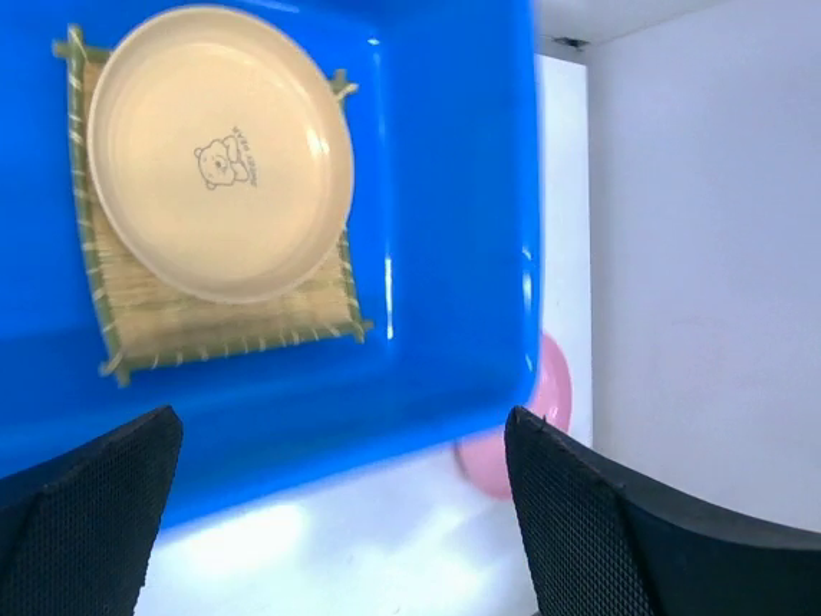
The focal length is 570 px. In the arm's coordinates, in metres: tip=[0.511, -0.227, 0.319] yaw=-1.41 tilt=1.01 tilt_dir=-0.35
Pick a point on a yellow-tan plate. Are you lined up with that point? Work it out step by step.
Yellow-tan plate: pixel (220, 147)
Spot straight below the gripper: (92, 355)
Offset right in the picture ≈ 0.085 m
Offset up in the picture ≈ 0.148 m
Picture right, in the arm's axes = (cos(yaw), sin(yaw)) = (cos(-1.41), sin(-1.41)) = (0.160, -0.987)
Picture up, in the arm's axes = (-sin(yaw), cos(yaw)) = (0.987, 0.160)
Move = offset right × picture right + offset up × picture up = 0.085 × (0.160, -0.987) + 0.148 × (0.987, 0.160) = (0.160, -0.060) m
Target = tip + move = (0.511, -0.227) + (0.160, -0.060) = (0.671, -0.287) m
Distance to move = √(0.160² + (-0.060)²) = 0.171 m
Lined up (within 0.02 m)? 0.171 ≥ 0.02, so no
